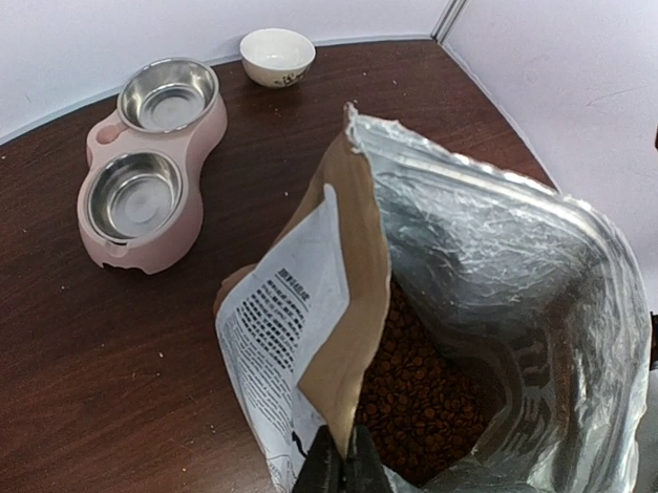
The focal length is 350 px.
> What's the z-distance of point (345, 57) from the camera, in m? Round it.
Roughly 0.61 m
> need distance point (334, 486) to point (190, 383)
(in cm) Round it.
Roughly 33 cm
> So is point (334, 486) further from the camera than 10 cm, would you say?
No
